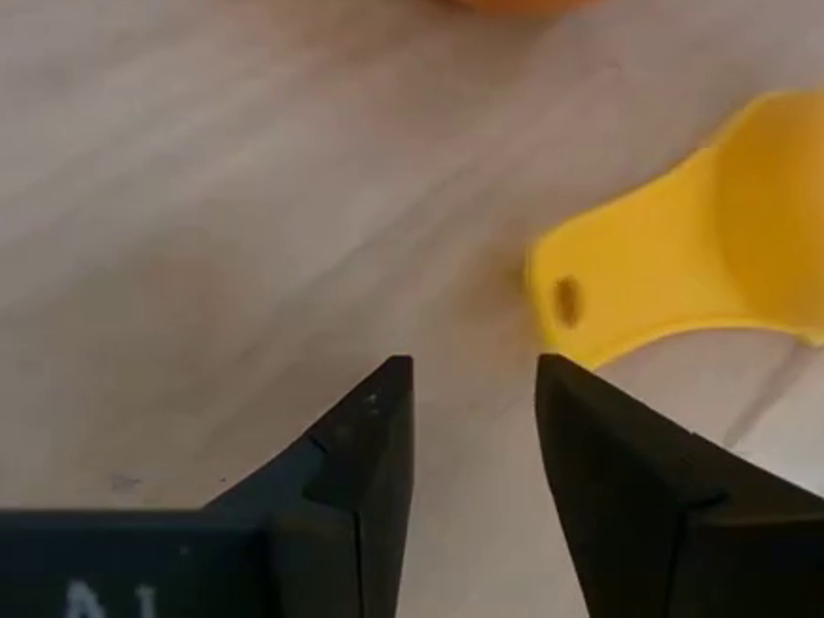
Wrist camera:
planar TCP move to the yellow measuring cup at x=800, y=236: right: 7.7 cm, up: 1.9 cm
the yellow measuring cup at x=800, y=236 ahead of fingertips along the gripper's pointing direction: 3.5 cm
